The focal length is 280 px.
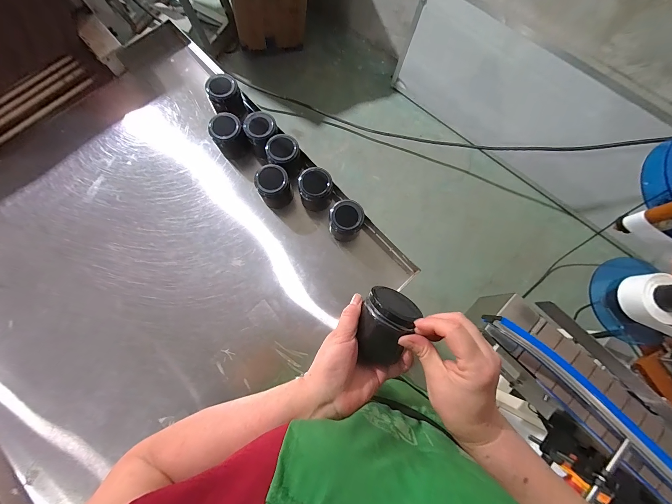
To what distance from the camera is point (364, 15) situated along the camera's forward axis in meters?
1.401

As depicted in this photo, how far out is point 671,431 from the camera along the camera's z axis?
0.514 metres

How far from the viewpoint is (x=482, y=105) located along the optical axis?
1.249 metres

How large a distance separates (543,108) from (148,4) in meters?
1.771

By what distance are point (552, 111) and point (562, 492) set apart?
4.152ft

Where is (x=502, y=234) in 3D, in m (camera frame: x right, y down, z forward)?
(0.736, -0.077, 1.254)

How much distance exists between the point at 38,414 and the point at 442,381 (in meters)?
0.692

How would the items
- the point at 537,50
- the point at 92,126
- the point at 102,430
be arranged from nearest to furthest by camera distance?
the point at 102,430, the point at 92,126, the point at 537,50

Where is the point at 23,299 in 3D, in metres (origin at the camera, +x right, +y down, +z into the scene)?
(-0.611, 0.094, 0.555)

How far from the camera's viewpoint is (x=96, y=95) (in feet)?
2.219

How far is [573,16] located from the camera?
2.938 ft

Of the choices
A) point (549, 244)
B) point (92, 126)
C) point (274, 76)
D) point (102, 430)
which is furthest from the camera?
point (274, 76)

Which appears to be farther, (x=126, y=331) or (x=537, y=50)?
(x=537, y=50)

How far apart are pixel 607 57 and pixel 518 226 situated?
2.038ft

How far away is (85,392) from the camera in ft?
1.676

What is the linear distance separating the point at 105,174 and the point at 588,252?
1.648 metres

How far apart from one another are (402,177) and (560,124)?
0.620m

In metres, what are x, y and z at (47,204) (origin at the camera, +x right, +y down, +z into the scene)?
(-0.586, -0.097, 0.576)

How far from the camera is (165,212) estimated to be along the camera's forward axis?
59.8cm

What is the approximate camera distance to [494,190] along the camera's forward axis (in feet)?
4.079

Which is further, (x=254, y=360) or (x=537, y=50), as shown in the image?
(x=537, y=50)

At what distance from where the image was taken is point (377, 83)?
56.50 inches

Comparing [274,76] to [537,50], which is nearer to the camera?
[537,50]
